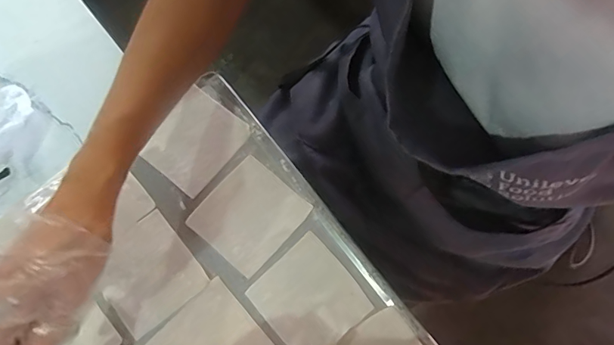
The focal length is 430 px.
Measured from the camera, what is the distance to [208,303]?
36.1cm

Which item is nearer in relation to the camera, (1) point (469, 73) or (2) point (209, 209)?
(1) point (469, 73)

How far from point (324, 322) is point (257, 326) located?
0.179 ft

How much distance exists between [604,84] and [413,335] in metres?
0.23

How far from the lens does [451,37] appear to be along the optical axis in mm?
281

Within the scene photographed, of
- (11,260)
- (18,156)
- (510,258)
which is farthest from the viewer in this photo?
(510,258)

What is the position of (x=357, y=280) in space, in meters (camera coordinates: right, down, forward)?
(0.042, 0.090, 0.363)

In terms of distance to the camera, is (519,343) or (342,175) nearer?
(342,175)

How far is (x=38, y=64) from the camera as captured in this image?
1.412ft

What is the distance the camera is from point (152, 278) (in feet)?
1.21

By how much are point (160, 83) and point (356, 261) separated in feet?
0.69

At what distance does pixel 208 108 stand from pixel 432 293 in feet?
1.04

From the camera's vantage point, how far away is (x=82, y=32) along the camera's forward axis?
44.3 cm

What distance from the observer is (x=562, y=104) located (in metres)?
0.23

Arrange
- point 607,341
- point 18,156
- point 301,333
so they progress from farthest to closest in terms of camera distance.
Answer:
point 607,341
point 18,156
point 301,333

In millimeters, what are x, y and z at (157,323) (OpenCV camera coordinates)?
(-124, 125, 359)

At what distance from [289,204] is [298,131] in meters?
0.14

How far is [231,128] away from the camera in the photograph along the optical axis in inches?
15.64

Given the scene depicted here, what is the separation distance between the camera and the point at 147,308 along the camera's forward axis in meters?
0.36

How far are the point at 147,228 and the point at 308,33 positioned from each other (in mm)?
1074

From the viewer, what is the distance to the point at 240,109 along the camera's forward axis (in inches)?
15.75

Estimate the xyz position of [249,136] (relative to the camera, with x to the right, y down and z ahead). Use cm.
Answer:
(-5.2, -3.3, 39.5)

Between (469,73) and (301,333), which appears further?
(301,333)
